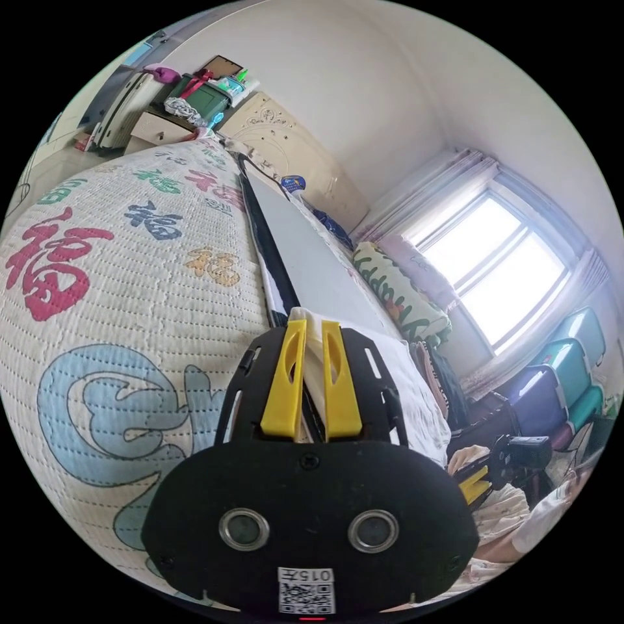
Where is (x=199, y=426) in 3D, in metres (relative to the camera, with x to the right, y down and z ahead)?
(-0.092, 0.085, 0.113)

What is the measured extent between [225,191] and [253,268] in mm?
412

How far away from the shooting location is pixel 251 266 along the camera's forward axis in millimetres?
300

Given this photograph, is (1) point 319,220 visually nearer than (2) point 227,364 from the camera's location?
No

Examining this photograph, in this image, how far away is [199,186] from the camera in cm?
36.5

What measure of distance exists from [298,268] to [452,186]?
2.938 meters

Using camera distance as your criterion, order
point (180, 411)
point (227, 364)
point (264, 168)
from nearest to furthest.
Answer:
point (180, 411) < point (227, 364) < point (264, 168)

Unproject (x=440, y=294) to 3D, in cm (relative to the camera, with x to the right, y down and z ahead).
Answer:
(105.6, -20.9, 132.9)

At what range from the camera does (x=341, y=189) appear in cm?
225.6

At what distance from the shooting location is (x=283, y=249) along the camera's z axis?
16.97 inches

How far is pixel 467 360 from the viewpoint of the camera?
1.493m

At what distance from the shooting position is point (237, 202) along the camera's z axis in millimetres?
462

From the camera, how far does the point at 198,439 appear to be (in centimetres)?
10.6

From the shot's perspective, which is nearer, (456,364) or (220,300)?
(220,300)

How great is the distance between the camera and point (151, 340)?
12.0cm

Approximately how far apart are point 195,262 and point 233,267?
0.063 meters

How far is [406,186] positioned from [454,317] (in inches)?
82.72

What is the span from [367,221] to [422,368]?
2.469 meters

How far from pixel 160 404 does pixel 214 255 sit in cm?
22.0

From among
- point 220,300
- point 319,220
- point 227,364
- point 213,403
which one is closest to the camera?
point 213,403

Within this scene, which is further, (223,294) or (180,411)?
(223,294)

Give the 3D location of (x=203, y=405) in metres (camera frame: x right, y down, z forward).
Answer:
(-0.094, 0.072, 0.127)

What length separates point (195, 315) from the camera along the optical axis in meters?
0.170
